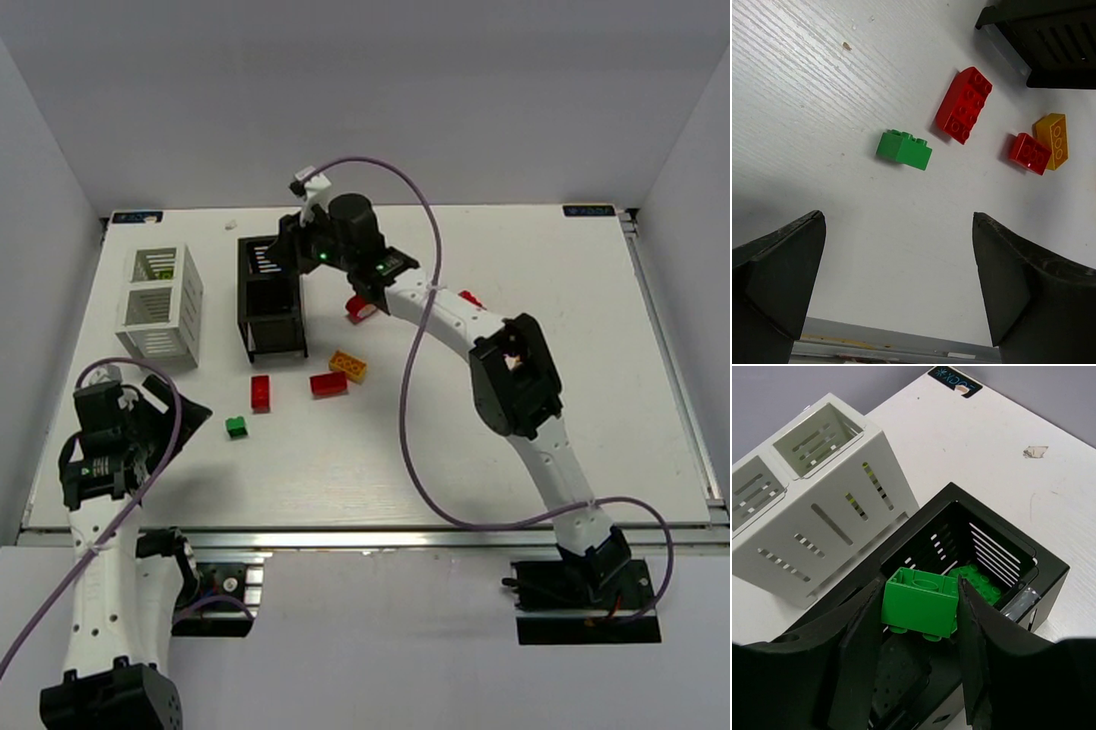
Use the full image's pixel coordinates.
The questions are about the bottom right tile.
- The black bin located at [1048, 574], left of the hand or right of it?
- For the black bin located at [1048, 574], it's right.
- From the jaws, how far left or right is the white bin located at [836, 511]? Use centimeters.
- Roughly 9.3 cm to the left for the white bin located at [836, 511].
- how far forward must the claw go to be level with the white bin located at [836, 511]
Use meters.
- Close to 0.138 m.
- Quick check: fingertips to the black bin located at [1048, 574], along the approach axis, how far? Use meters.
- 0.022 m along the approach axis.
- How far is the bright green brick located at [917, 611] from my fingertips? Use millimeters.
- It measures 24 mm.
